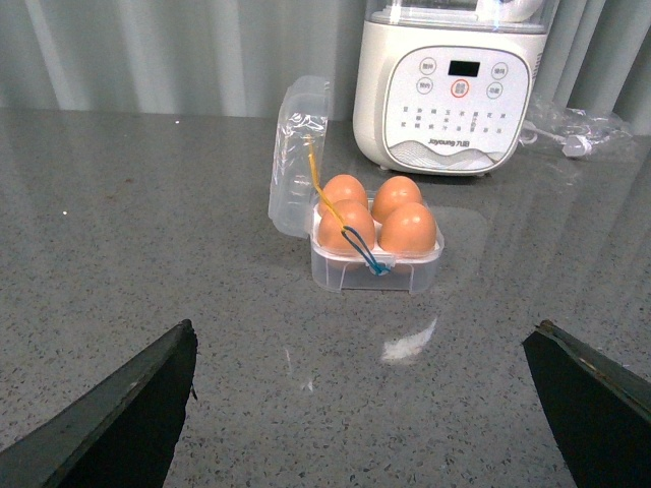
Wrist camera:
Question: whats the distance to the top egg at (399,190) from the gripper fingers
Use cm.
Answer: ~24.5 centimeters

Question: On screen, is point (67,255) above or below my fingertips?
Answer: above

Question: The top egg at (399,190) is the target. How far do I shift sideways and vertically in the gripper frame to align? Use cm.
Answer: right: 5.2 centimeters / down: 5.4 centimeters

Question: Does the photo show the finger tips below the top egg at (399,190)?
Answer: yes

